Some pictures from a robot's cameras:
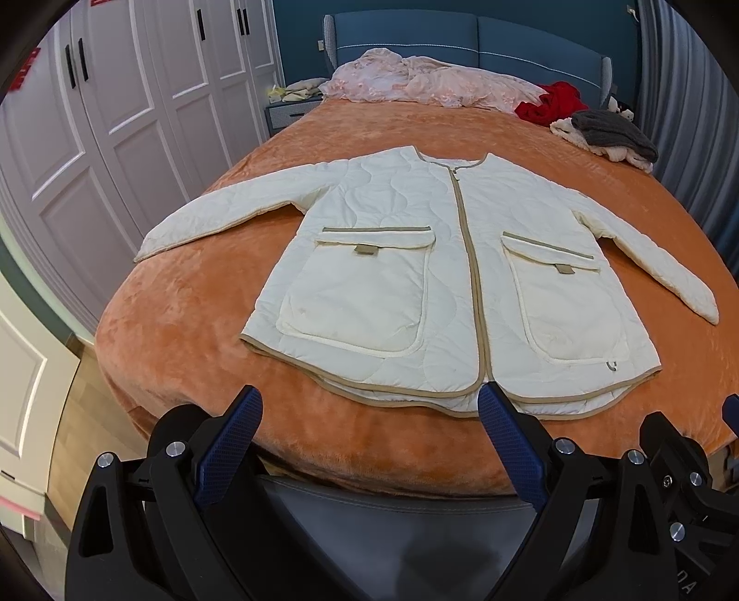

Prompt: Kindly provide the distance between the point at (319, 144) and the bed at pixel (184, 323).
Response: approximately 25.5in

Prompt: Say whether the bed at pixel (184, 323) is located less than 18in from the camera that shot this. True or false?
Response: true

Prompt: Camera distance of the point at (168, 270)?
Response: approximately 15.8in

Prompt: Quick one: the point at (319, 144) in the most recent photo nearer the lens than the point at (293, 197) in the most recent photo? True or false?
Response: false

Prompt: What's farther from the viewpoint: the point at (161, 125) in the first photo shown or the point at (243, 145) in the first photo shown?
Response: the point at (243, 145) in the first photo shown

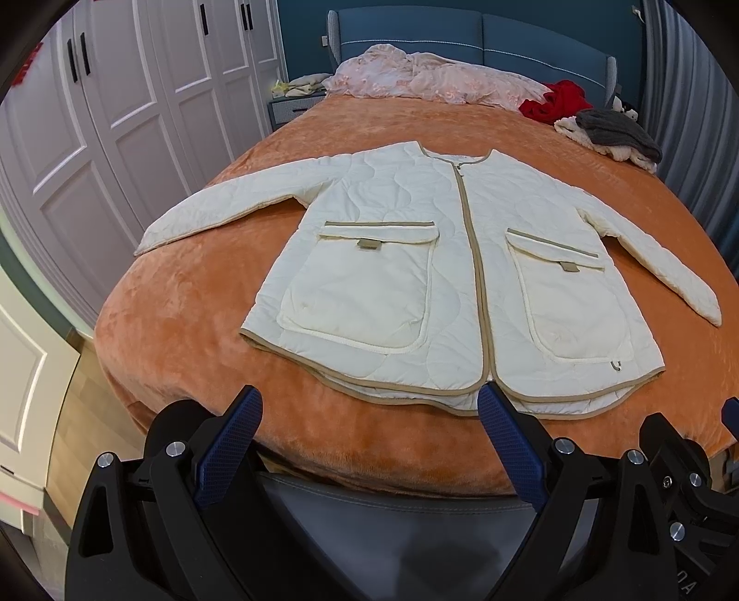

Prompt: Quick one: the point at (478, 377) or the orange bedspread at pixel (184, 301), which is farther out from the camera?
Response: the orange bedspread at pixel (184, 301)

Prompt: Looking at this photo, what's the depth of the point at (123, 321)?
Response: approximately 12.9in

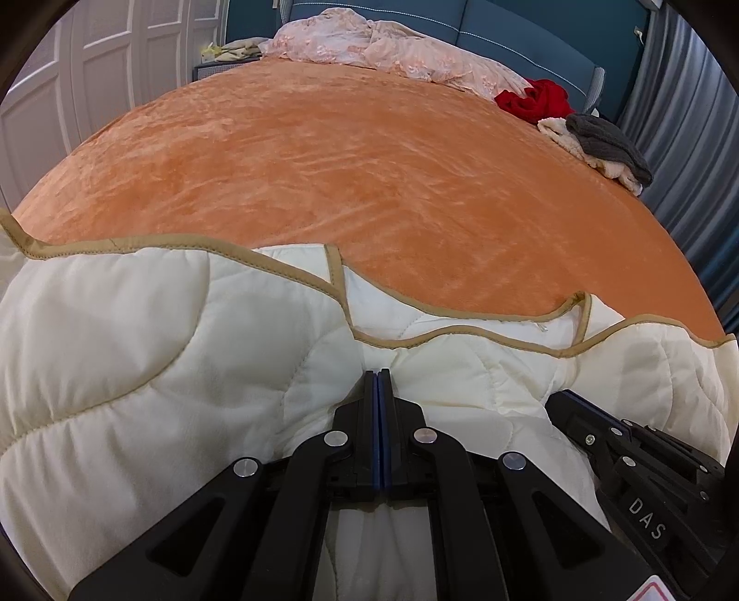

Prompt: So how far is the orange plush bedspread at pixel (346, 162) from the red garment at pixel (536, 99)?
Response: approximately 47.6in

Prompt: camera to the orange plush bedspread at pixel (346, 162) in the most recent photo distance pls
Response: approximately 9.2in

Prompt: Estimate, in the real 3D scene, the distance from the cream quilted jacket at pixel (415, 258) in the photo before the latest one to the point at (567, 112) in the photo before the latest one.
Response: approximately 54.5in

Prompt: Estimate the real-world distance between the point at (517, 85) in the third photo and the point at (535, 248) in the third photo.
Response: approximately 48.7in

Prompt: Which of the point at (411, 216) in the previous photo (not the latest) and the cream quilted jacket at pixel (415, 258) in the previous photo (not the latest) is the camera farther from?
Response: the point at (411, 216) in the previous photo (not the latest)

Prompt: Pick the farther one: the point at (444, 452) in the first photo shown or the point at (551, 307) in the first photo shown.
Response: the point at (551, 307) in the first photo shown

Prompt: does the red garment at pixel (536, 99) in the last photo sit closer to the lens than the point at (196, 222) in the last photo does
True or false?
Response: false

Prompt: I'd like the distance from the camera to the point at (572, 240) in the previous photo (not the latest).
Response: approximately 14.3in

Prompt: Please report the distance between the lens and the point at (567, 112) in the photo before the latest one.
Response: approximately 34.8in

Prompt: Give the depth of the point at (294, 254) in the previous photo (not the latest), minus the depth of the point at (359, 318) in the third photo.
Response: 8.7in

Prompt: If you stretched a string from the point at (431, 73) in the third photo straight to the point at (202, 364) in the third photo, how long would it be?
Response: approximately 47.1in

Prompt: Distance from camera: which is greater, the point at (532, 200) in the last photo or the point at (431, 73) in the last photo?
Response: the point at (431, 73) in the last photo

